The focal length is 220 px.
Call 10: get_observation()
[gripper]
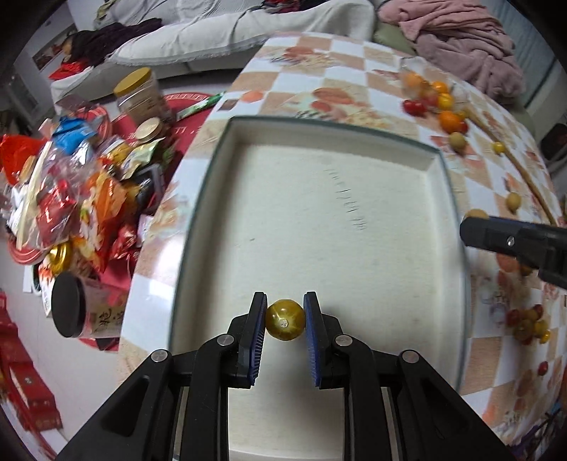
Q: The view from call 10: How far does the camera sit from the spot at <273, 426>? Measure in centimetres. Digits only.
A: 12.1
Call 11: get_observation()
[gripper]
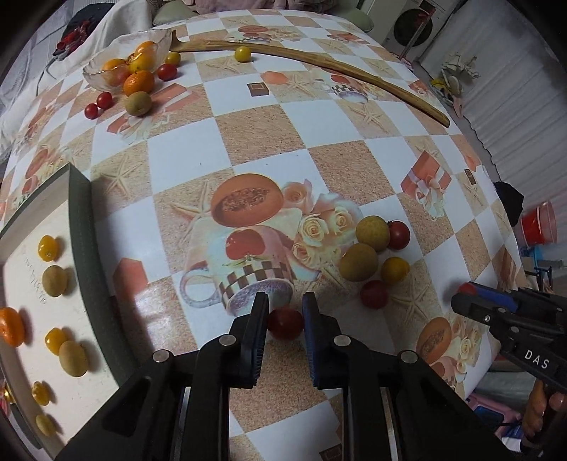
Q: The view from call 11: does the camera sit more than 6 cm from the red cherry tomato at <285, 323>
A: yes
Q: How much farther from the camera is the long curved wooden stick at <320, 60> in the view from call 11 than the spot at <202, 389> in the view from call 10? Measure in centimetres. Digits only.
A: 16.4
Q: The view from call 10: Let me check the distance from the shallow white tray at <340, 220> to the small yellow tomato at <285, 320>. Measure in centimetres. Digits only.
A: 9.8
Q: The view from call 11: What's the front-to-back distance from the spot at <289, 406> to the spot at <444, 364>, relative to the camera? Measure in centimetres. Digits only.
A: 2.2
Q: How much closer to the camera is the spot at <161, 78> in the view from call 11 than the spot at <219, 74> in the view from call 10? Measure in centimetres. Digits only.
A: 90.2
